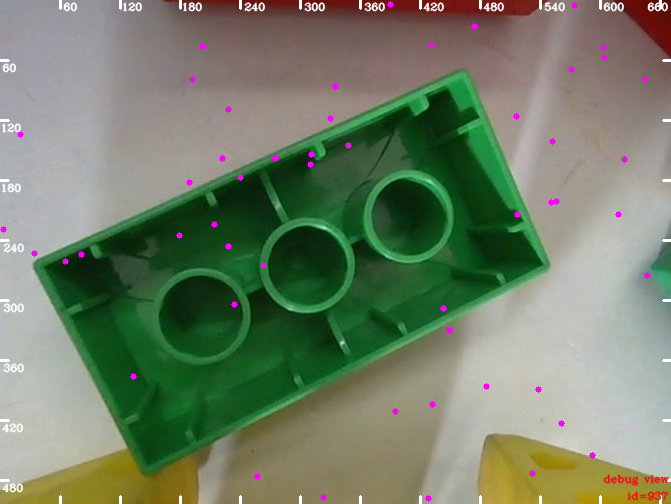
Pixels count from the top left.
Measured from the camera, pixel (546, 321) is 105 millimeters away.
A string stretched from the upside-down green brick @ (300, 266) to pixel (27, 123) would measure 50 millimeters.
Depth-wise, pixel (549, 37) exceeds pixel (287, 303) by 28 millimeters.
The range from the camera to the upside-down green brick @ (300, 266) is 91 millimeters.
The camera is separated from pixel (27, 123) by 89 millimeters.
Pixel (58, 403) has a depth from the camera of 91 millimeters.
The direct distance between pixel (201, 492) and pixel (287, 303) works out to 43 millimeters.
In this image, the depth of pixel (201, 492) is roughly 95 millimeters.
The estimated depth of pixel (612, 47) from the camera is 106 millimeters.
